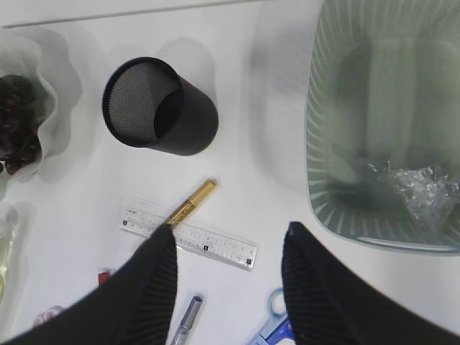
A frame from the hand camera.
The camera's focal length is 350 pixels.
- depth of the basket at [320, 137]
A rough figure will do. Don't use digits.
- Thirty-five centimetres
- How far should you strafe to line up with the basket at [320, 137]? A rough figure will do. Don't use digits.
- Right: nine centimetres
